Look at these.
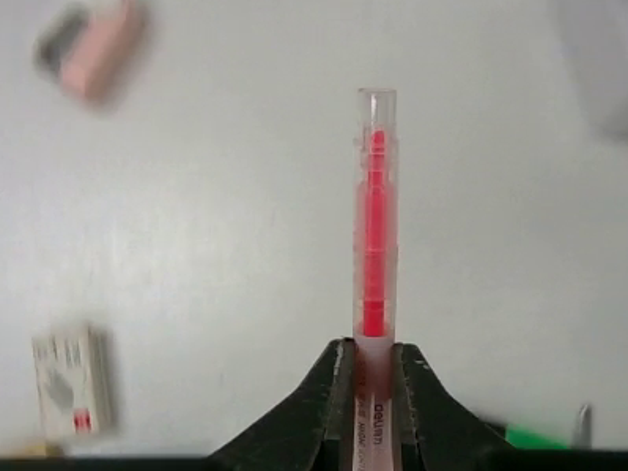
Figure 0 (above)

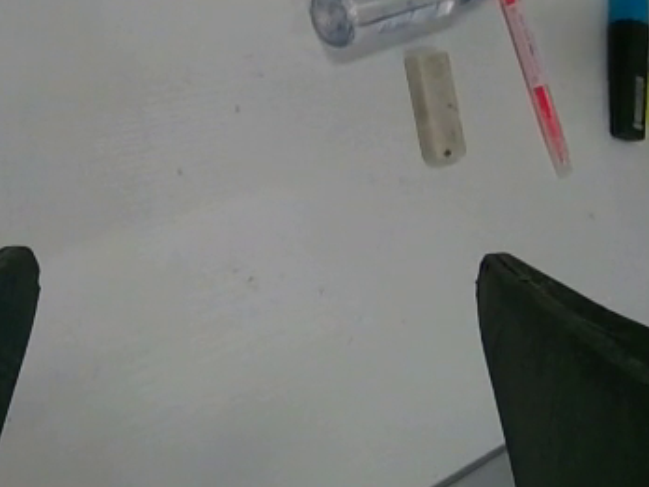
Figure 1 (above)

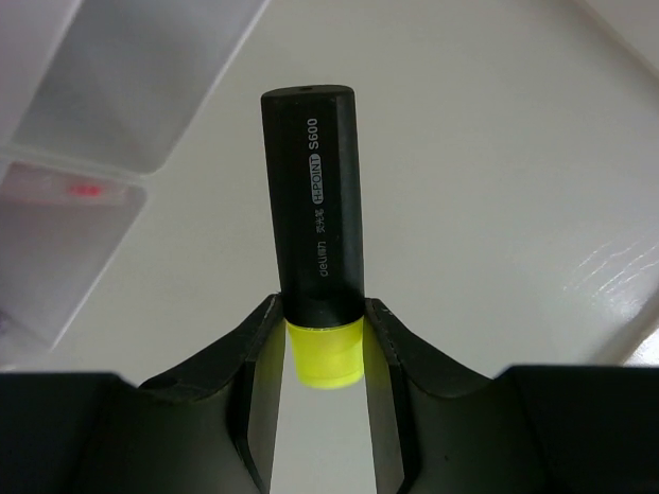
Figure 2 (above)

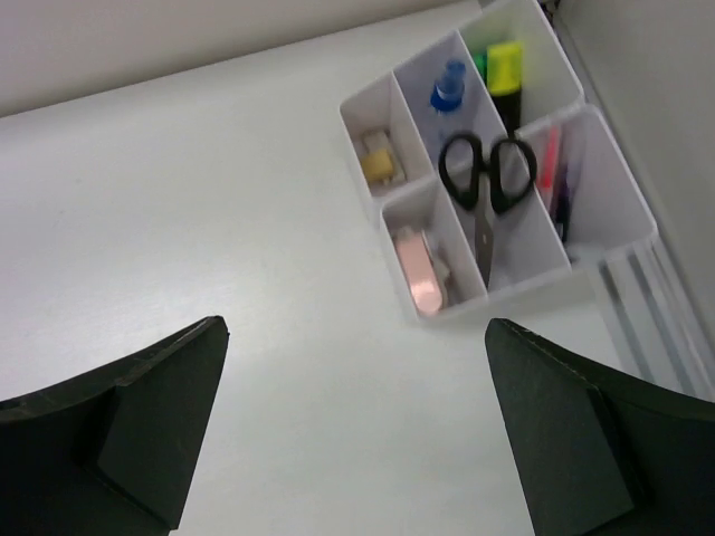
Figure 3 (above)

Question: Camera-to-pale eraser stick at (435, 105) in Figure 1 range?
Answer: Around 36.1 cm.

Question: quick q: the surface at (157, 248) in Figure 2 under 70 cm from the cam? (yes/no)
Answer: yes

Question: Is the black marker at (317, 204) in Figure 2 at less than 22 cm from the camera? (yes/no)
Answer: yes

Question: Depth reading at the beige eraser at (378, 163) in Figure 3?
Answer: 38.3 cm from the camera.

